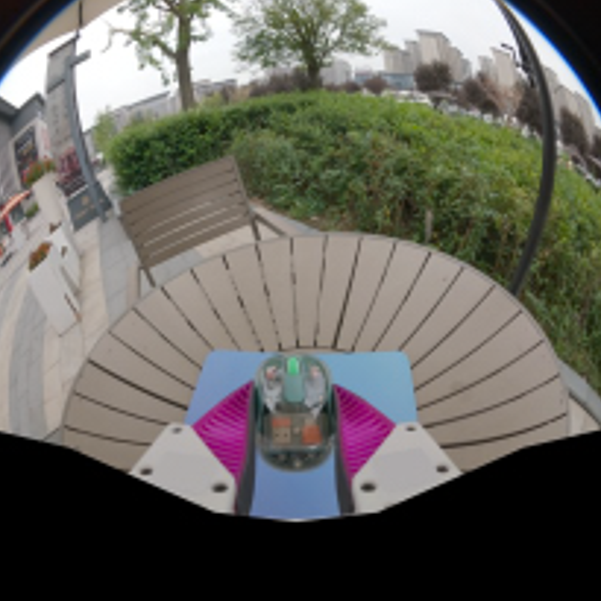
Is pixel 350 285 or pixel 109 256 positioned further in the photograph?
pixel 109 256

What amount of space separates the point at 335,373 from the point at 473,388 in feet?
0.591

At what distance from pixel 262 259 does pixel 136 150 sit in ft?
9.890

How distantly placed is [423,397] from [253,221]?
886mm

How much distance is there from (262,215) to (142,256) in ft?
1.570

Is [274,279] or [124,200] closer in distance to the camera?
[274,279]

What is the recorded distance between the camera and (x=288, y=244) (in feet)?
1.687

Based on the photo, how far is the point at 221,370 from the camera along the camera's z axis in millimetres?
312

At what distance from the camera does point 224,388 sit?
29.3 cm

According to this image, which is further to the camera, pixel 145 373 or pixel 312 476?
pixel 145 373

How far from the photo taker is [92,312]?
5.371 ft

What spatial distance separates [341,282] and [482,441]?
1.055 feet

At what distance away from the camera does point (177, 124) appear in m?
2.328

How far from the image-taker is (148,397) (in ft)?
0.945

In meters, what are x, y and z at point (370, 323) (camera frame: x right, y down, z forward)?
(0.098, 0.033, 0.348)

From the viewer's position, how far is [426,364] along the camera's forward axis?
0.289 meters

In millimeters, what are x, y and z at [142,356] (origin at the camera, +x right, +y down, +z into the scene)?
(-248, 90, 341)

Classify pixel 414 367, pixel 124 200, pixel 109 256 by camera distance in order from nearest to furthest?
pixel 414 367
pixel 124 200
pixel 109 256

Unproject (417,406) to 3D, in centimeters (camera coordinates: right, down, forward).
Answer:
(13.4, 12.1, 25.3)

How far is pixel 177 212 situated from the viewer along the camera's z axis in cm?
82.3

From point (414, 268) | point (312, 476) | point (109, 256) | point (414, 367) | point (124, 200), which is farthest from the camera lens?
point (109, 256)

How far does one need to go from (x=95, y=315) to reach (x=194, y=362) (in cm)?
200.8

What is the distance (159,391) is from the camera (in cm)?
29.5
